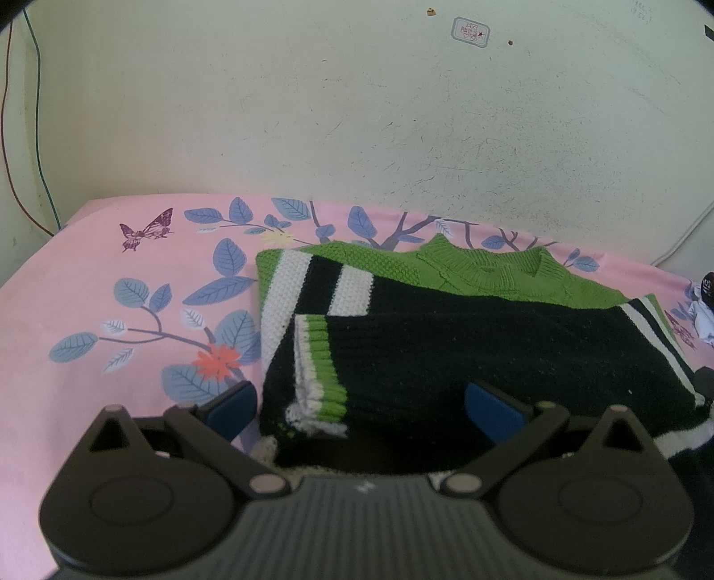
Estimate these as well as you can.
Prompt: Out of the spot at [149, 151] and the spot at [458, 49], which one is the farther away?
Response: The spot at [149, 151]

Prompt: Could you tell me how far apart the spot at [430, 387] and the spot at [458, 49] really are?
Response: 28.5 cm

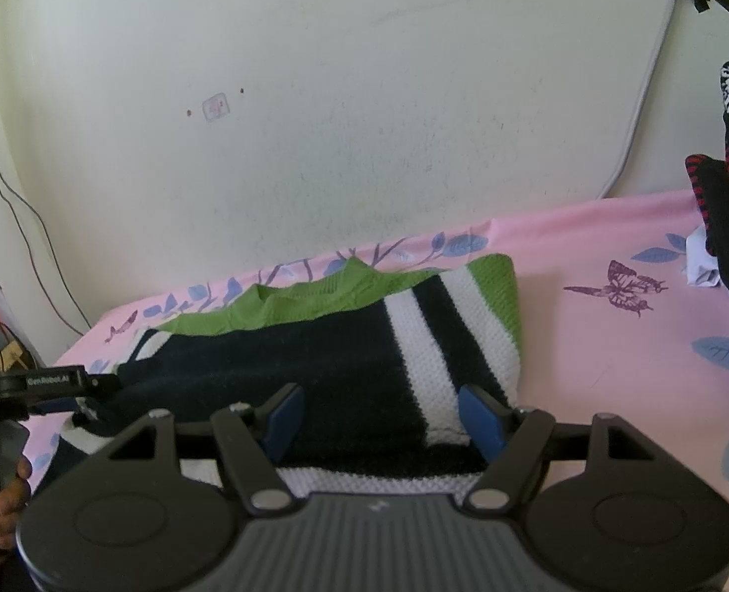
Prompt: Out of the spot at [237, 211] and the spot at [625, 53], which one is the farther away?
Response: The spot at [237, 211]

Prompt: Could you tell me how far apart the spot at [310, 267] and the spot at [237, 211] really are?
Response: 11.1 cm

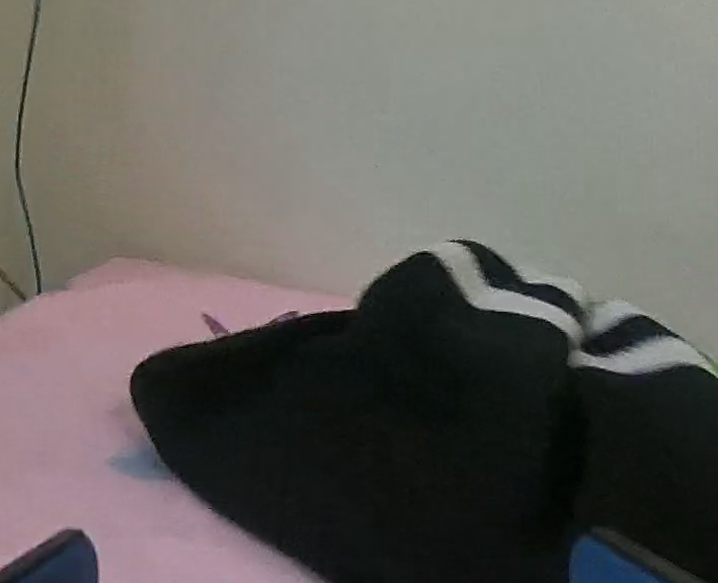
Prompt: Out of the spot at [538, 50] and the spot at [561, 326], which one is the farther away?
Response: The spot at [538, 50]

Prompt: Could you tell me how far apart the spot at [403, 56] and the spot at [60, 170] really are?
Response: 27.9 cm

